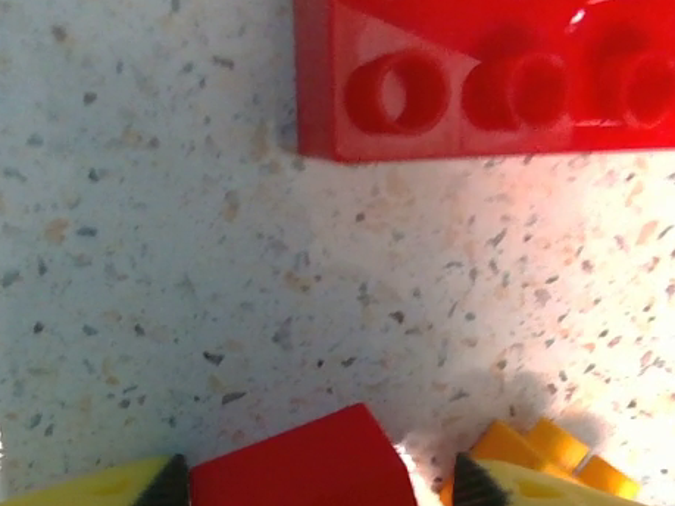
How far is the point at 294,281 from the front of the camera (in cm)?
9.0

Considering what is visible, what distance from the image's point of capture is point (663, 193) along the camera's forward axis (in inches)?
4.19

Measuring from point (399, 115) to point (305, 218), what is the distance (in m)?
0.026

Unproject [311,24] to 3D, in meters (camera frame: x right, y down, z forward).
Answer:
(-0.003, -0.029, 0.074)

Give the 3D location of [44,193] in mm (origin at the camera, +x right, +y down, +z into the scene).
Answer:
(-40, -8, 77)

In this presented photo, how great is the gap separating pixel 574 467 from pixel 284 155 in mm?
71

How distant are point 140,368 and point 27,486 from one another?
0.084ft

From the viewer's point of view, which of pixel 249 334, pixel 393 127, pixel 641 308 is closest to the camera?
pixel 393 127

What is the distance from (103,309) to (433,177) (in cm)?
5.5

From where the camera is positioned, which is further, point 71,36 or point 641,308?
point 641,308

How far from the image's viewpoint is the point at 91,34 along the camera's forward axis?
0.246ft

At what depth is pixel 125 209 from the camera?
8.1 cm

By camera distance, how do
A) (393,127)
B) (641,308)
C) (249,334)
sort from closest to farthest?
(393,127)
(249,334)
(641,308)

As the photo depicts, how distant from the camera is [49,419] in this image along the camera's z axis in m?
0.083

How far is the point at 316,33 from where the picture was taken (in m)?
0.071

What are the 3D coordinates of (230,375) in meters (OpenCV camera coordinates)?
(-0.017, 0.020, 0.090)

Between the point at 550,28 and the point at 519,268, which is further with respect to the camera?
the point at 519,268

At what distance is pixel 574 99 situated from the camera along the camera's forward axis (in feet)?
0.246

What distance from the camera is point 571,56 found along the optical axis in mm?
74

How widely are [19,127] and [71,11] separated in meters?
0.017

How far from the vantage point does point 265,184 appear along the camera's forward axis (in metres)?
0.085

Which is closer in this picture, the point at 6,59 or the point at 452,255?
the point at 6,59

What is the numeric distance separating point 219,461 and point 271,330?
0.076 feet
